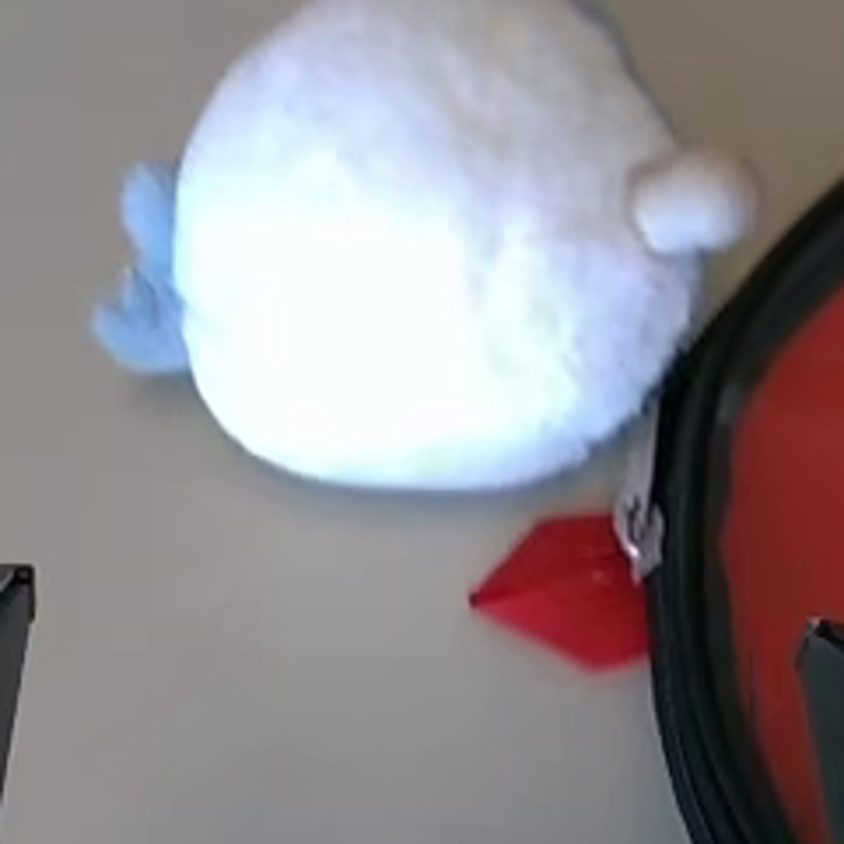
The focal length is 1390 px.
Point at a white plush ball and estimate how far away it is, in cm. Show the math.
Position in the image: (446, 225)
Endpoints: (230, 428), (626, 62)
Apparent size = √((626 − 230)² + (428 − 62)²) = 539 px
Real size ≈ 8.5 cm
Distance = focal length × real size / apparent size = 1390 × 8.5 / 539 = 21.9 cm
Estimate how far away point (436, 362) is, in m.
0.21
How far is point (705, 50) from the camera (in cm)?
25.3
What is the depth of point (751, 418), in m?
0.21
